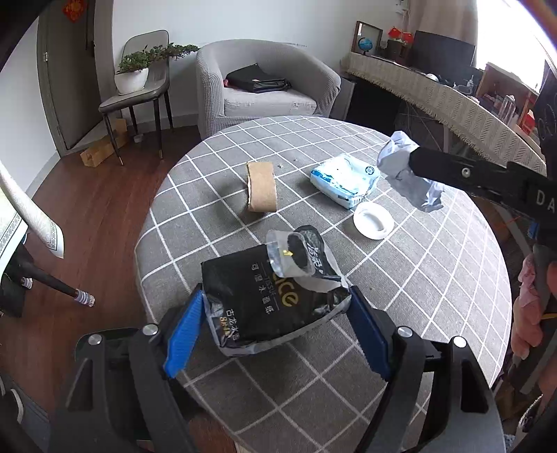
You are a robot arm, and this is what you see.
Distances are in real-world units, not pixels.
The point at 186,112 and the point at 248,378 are 168.3 cm apart.
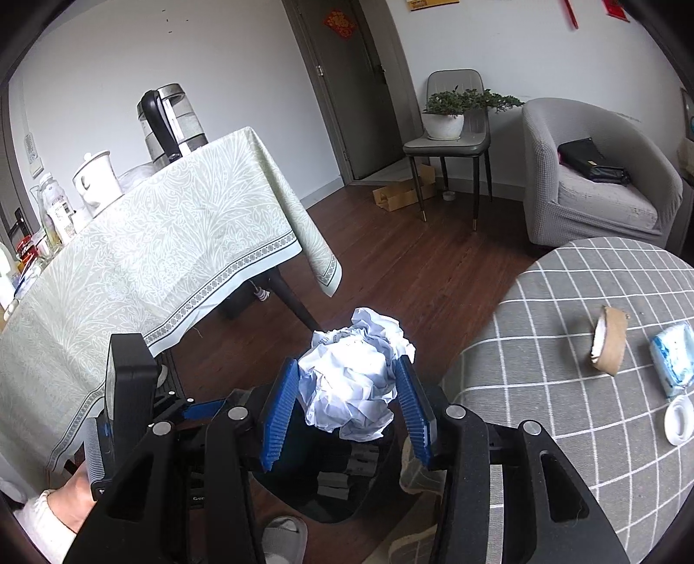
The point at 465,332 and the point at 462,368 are 68.5 cm apart.
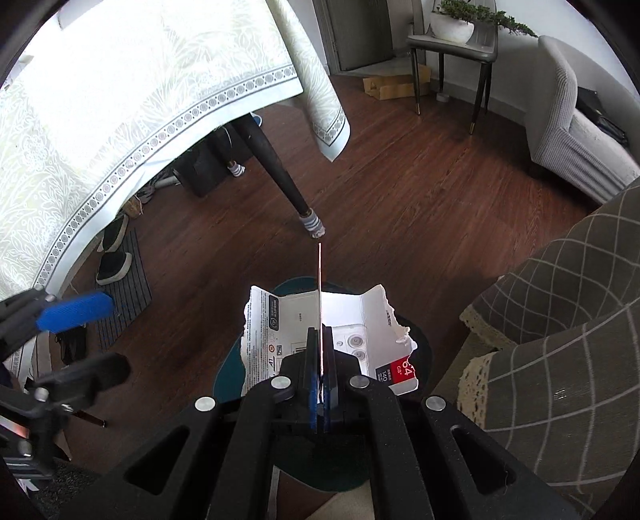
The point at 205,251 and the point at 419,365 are 75.6 cm apart.
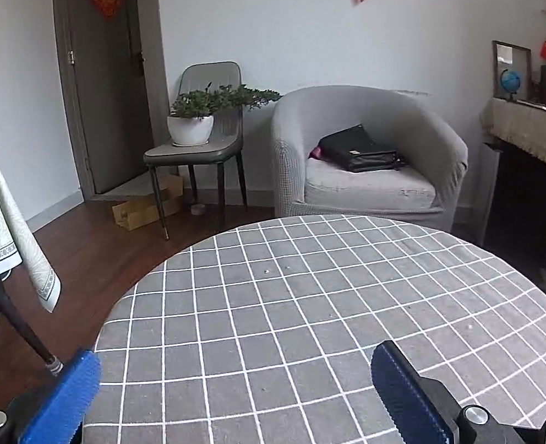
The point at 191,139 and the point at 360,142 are 75.8 cm apart.
